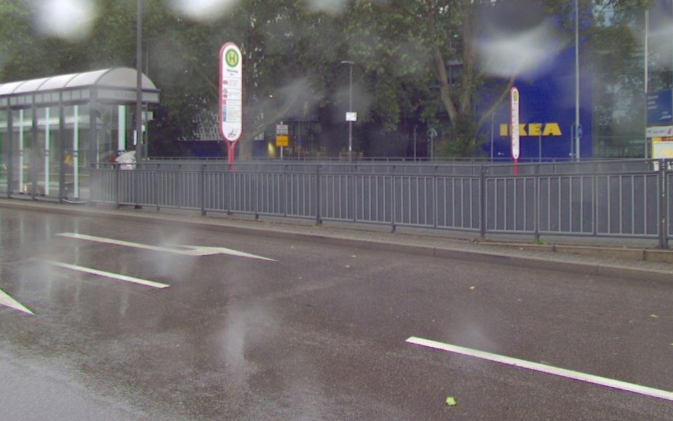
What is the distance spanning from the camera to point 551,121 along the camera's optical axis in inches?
2293

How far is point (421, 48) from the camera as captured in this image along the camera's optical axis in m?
30.0

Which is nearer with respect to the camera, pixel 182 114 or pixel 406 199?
pixel 406 199

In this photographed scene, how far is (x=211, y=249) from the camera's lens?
12.2m

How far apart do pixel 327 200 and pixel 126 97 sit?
726cm

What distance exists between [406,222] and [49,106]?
37.2 feet

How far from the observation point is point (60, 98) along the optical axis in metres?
15.4

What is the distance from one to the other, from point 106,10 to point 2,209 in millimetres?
26124

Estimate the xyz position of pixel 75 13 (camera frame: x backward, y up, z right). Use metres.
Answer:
(-39.72, 11.75, -16.14)

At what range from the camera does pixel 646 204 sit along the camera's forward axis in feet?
24.2

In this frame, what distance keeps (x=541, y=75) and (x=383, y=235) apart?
53.3 metres

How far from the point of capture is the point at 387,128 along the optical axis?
48961 millimetres

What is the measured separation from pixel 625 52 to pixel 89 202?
2942 centimetres

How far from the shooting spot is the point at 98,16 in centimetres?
3797

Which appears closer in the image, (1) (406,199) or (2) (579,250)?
(2) (579,250)

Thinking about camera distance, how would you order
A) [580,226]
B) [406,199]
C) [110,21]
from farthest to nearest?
[110,21], [406,199], [580,226]

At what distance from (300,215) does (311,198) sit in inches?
13.8

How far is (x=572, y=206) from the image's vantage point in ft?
26.1

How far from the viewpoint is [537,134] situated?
5897cm

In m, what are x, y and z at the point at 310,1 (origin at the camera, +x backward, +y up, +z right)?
(-37.55, 11.76, -1.53)

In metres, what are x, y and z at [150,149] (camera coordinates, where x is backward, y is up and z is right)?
(-70.62, 6.37, -19.90)

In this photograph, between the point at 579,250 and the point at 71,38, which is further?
the point at 71,38

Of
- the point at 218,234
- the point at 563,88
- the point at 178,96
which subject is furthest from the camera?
the point at 563,88
